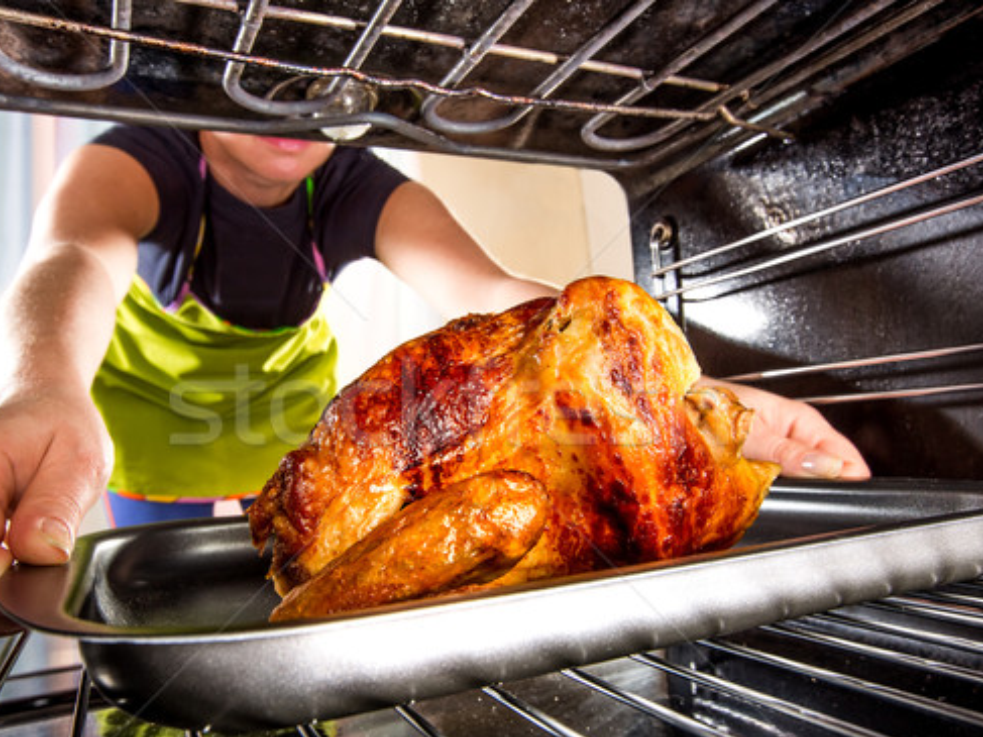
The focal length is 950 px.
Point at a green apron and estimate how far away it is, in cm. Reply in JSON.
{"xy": [206, 398], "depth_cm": 118.0}
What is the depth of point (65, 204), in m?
0.850
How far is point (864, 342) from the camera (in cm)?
68.3
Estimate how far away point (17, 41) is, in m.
0.571
